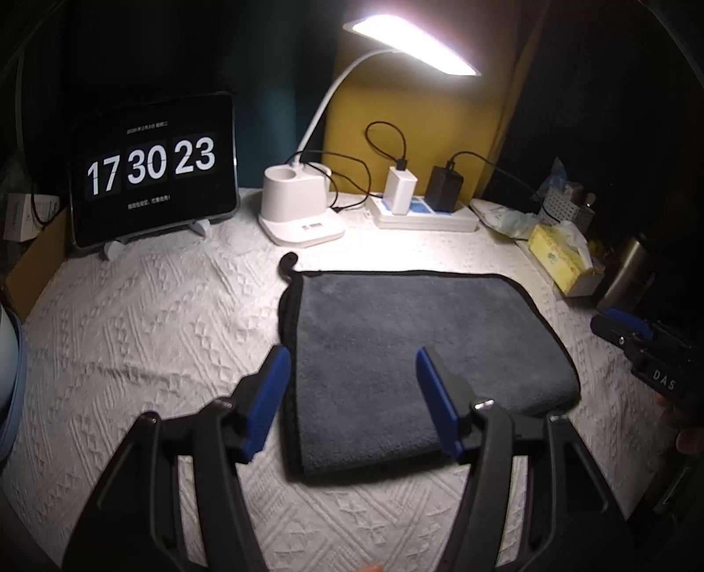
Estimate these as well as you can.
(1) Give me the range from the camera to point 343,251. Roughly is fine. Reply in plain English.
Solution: About 13 inches.
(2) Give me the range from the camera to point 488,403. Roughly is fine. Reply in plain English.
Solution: About 3 inches.
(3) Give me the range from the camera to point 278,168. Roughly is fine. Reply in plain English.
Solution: About 13 inches.
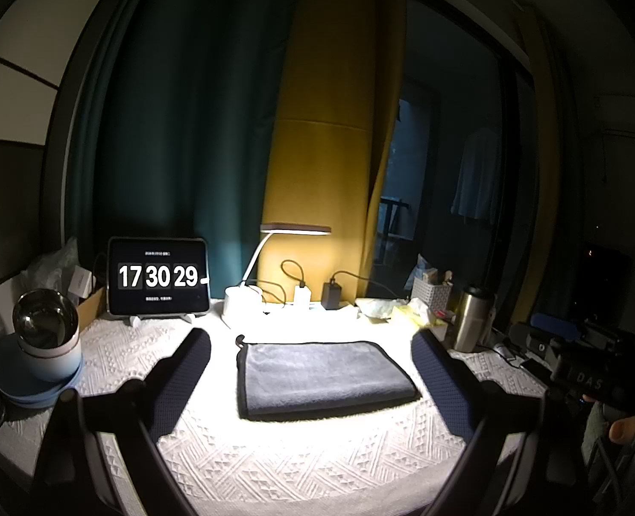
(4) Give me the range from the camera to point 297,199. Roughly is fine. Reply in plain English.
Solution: About 25 inches.
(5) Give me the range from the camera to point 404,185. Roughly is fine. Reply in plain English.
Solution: About 82 inches.
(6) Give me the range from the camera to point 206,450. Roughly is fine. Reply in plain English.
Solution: About 9 inches.
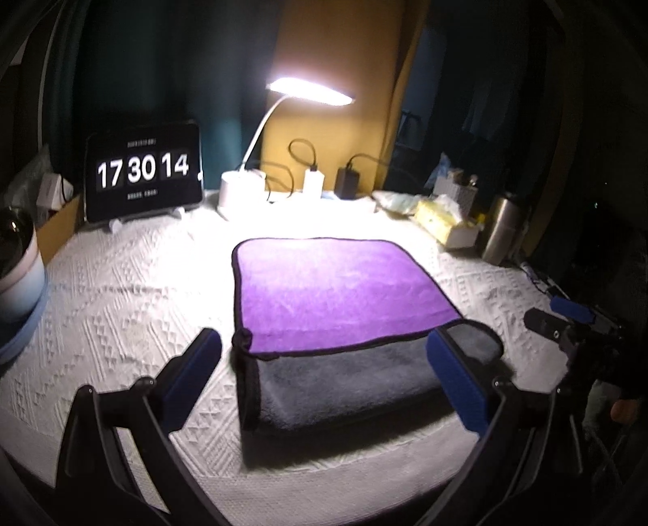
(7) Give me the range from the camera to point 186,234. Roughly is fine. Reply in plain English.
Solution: About 14 inches.
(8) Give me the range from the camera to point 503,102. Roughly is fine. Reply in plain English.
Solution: About 46 inches.
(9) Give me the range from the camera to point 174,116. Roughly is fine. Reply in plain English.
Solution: About 15 inches.
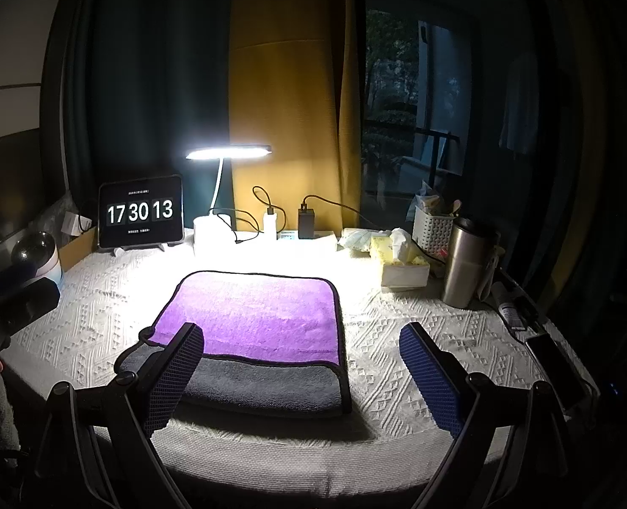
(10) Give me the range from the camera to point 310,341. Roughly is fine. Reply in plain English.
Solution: About 14 inches.
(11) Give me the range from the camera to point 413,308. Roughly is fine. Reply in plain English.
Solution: About 18 inches.
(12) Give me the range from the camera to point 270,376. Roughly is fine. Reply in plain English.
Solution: About 12 inches.
